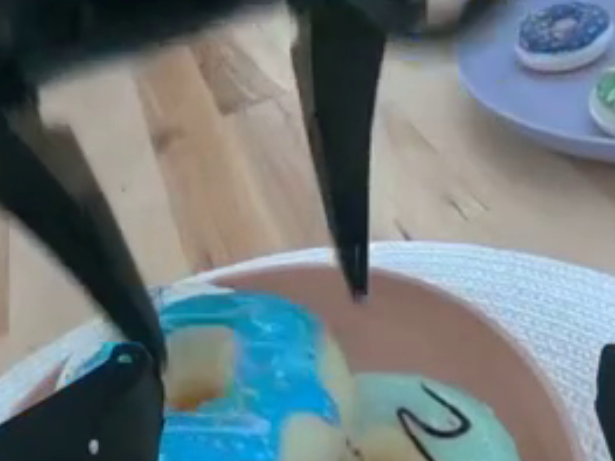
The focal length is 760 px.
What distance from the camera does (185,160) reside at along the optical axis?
0.43 m

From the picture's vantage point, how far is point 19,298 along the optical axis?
371 mm

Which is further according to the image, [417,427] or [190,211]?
[190,211]

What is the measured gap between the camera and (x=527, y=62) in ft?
1.30

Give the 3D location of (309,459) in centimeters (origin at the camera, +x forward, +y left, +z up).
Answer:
(18.5, -0.1, -5.6)

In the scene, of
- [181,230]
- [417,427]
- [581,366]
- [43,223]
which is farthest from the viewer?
[181,230]

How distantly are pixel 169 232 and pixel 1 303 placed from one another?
89 millimetres

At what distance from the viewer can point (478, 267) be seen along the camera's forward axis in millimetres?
310

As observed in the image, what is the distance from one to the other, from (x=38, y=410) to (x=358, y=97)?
13.2cm

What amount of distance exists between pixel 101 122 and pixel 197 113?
7.0 centimetres

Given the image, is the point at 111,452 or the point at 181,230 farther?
the point at 181,230

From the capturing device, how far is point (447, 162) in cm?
37.1

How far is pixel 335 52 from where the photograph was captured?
0.19 m

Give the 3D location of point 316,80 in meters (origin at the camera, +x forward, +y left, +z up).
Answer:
(0.193, -0.002, 0.038)

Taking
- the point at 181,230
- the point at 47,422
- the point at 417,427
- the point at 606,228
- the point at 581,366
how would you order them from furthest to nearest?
the point at 181,230, the point at 606,228, the point at 581,366, the point at 417,427, the point at 47,422

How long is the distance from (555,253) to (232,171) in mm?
180

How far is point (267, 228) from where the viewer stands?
0.37m

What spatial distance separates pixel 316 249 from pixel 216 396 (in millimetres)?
155

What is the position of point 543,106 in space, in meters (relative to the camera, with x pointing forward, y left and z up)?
(0.376, -0.117, 0.061)

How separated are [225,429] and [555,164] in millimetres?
228

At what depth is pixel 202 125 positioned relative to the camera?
0.46 metres

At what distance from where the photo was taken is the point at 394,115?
413mm

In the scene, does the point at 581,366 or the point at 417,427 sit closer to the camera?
the point at 417,427
